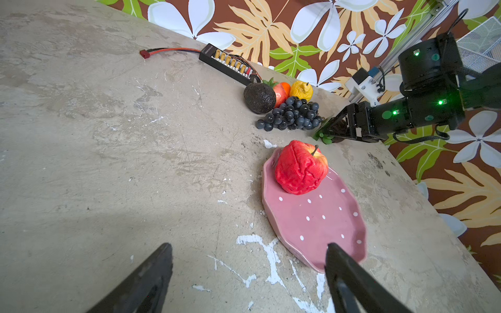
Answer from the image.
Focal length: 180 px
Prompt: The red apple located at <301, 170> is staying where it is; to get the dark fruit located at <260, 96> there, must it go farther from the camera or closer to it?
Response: Closer

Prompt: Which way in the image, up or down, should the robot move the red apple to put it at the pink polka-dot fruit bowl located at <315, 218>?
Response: Down

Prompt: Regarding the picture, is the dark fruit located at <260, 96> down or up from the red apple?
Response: Up

